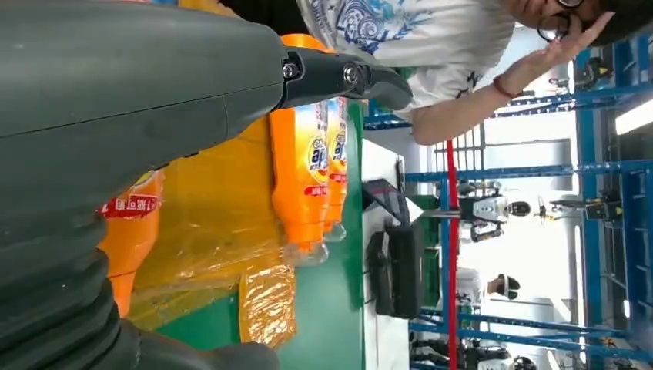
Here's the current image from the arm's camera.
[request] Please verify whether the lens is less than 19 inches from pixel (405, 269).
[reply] no
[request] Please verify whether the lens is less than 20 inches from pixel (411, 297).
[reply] no
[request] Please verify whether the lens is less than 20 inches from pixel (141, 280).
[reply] yes
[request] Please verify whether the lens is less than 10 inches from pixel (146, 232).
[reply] yes
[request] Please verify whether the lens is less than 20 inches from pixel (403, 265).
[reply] no
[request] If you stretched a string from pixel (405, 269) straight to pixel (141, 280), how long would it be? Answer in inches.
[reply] 29.3 inches
